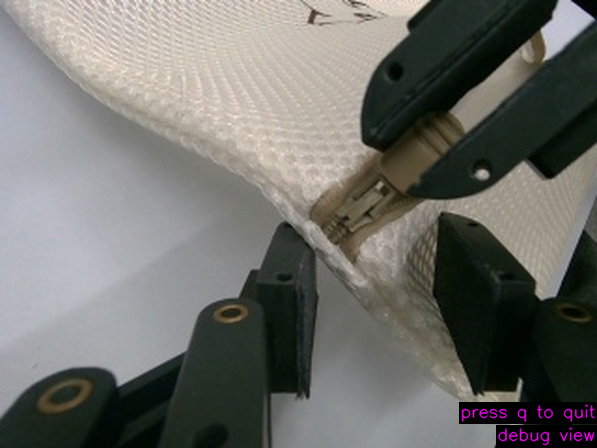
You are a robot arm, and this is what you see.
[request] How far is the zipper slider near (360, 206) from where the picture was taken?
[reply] Approximately 75 mm.
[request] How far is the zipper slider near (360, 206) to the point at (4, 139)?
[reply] Approximately 110 mm.
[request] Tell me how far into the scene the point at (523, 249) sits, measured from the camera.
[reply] Approximately 153 mm.
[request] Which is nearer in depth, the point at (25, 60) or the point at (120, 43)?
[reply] The point at (120, 43).
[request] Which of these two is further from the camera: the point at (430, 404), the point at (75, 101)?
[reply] The point at (75, 101).
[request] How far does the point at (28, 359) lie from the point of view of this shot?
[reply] Approximately 97 mm.
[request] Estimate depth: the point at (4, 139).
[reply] Approximately 125 mm.
